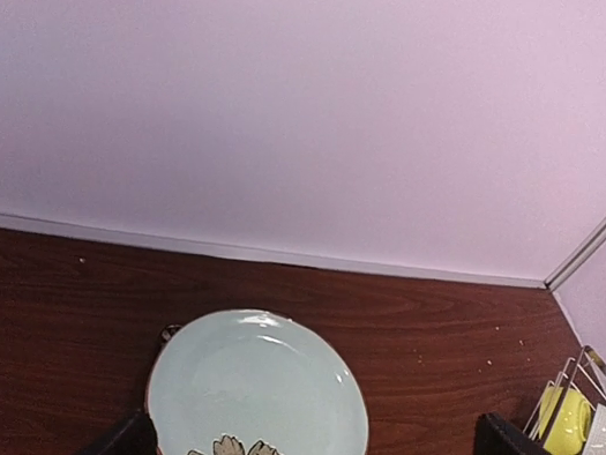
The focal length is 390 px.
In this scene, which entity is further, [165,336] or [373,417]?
[373,417]

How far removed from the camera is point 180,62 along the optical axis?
13.58 inches

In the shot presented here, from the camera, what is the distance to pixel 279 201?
48.9cm

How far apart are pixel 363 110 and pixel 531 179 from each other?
326 millimetres

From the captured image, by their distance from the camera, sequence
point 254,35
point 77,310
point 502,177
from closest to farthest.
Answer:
point 254,35 → point 77,310 → point 502,177

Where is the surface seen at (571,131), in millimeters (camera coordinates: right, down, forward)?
(412, -151, 487)

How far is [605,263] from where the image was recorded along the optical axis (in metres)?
0.677

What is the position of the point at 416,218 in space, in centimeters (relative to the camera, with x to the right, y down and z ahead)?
(16.7, -1.3, 55.9)

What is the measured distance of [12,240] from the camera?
0.385 m

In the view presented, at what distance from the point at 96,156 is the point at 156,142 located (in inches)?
2.93

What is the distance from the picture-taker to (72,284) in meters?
0.383

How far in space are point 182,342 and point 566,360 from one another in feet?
2.247

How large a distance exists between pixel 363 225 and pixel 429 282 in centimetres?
16.8

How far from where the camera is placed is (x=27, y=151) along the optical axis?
365mm

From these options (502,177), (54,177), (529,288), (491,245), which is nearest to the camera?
(54,177)

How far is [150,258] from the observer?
45.2cm

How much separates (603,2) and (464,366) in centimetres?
54.2

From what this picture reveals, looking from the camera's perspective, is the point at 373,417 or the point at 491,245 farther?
the point at 491,245

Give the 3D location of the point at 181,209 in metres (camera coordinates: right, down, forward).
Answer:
(-0.151, -0.023, 0.469)

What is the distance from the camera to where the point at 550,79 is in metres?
0.418

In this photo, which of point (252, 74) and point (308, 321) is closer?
point (252, 74)

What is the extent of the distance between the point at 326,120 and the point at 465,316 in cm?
38.8

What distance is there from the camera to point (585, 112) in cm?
46.5
